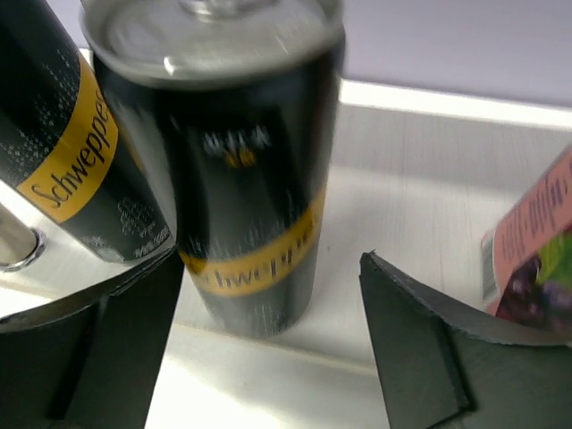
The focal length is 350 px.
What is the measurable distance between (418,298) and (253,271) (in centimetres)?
5.0

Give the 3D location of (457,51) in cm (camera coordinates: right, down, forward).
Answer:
(17.7, -17.0, 35.6)

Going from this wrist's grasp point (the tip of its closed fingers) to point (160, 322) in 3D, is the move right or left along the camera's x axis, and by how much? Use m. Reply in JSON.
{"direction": "left", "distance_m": 0.039}

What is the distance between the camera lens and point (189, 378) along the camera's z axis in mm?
227

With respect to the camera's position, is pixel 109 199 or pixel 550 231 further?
pixel 109 199

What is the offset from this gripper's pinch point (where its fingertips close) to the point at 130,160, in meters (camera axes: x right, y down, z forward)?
(-0.066, -0.044, 0.012)

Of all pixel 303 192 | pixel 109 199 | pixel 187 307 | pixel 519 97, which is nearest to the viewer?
pixel 303 192

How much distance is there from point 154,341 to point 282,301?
5.1cm

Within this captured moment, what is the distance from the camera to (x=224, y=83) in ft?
0.200

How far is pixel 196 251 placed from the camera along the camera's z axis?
0.107 metres

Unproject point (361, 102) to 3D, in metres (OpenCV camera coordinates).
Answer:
(0.085, -0.126, 0.385)

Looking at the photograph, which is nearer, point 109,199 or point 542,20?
point 109,199

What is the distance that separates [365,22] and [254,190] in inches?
13.78

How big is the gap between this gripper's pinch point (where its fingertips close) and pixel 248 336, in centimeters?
5.1

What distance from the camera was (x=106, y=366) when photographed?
8.8 centimetres

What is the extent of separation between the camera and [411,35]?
1.168 feet

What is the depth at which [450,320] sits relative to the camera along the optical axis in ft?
0.254

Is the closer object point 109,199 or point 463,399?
point 463,399

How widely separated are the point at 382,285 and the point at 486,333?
0.052m

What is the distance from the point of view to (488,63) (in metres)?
0.357

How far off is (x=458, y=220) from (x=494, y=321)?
0.149 meters

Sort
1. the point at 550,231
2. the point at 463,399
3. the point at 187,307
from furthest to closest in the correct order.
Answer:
1. the point at 187,307
2. the point at 550,231
3. the point at 463,399

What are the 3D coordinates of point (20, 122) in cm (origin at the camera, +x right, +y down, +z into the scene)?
(-9.1, -3.2, 11.9)

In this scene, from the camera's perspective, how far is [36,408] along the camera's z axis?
0.067 meters

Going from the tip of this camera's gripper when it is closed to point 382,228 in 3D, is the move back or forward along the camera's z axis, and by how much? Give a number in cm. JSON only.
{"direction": "forward", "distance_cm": 6.3}

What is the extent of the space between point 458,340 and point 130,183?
0.488ft

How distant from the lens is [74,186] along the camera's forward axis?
0.475 feet
